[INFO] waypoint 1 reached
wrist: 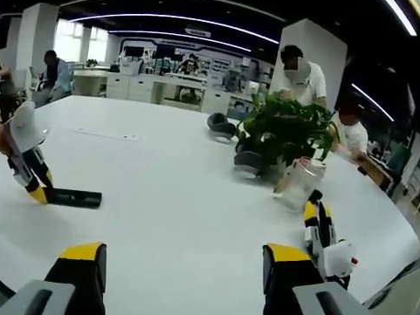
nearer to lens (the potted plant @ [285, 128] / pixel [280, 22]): the potted plant @ [285, 128]
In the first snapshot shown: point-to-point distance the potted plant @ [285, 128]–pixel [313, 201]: 0.237 metres
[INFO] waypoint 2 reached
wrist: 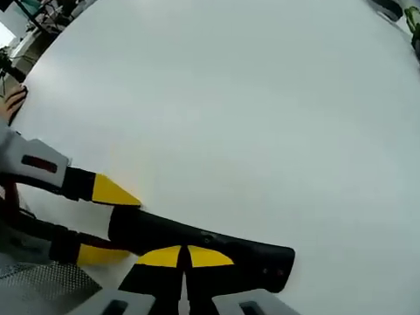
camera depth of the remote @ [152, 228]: 0.135 metres
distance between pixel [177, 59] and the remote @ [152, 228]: 0.195 metres
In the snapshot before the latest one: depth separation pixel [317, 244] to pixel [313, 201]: 0.142 metres
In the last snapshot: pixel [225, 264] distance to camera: 0.081 metres
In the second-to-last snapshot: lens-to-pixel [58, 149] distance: 0.432 metres
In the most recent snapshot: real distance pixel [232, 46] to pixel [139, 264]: 0.239 metres
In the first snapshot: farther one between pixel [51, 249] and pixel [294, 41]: pixel [294, 41]
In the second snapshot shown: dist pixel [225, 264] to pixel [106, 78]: 0.273 metres
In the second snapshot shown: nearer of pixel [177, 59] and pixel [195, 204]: pixel [195, 204]
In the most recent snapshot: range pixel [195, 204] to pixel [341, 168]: 0.138 metres
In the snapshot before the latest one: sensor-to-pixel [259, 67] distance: 4.743 metres
